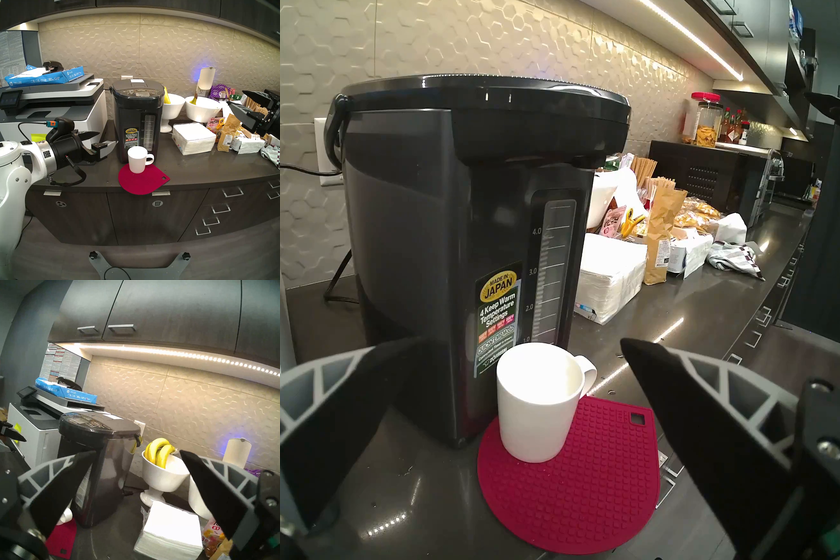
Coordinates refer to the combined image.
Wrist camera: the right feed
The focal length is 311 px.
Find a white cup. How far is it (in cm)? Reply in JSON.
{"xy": [536, 406], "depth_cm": 24.8}
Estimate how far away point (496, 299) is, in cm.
26.1
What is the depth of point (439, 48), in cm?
58.5
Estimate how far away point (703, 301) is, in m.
0.629
